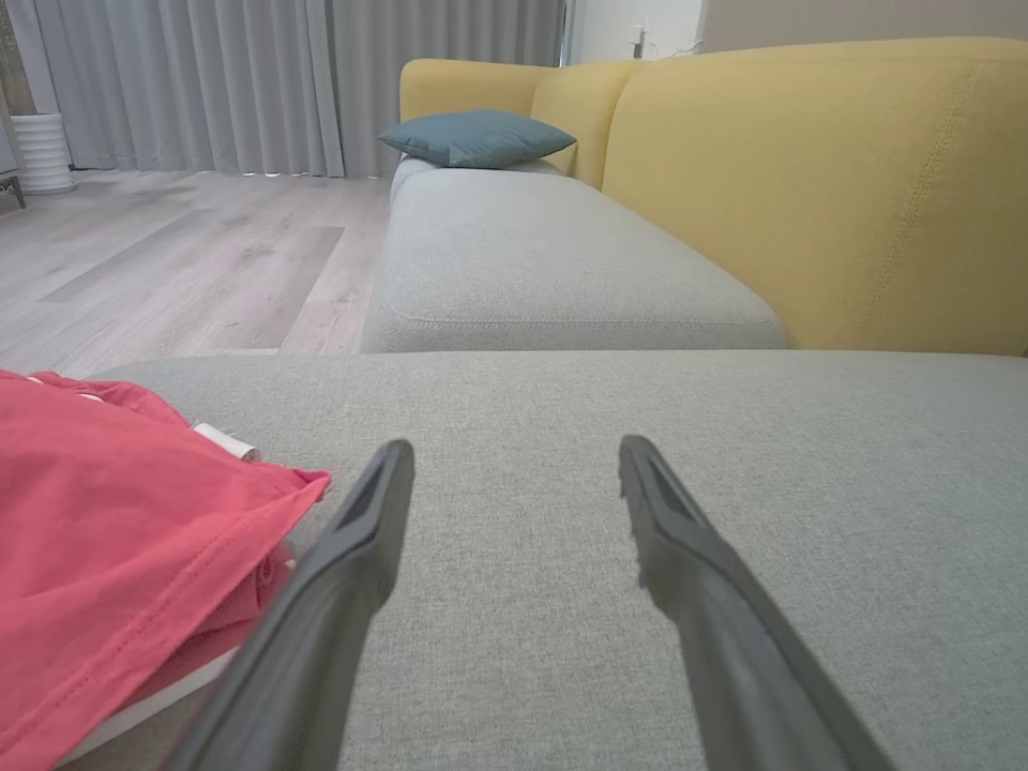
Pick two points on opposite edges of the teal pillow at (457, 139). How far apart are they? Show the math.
Physical span ≈ 64.6 cm
Edges: (380, 139), (574, 139)
Span in pixels = 574 - 380 = 194 px
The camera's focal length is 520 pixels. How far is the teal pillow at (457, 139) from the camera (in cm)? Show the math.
Distance = focal length · physical span / span in pixels = 520 · 64.6 / 194 = 173.2 cm
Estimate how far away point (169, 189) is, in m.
2.773
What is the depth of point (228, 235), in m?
2.090
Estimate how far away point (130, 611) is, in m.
0.164
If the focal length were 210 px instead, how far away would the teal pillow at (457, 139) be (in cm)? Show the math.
Distance = focal length · physical span / span in pixels = 210 · 64.6 / 194 = 69.9 cm
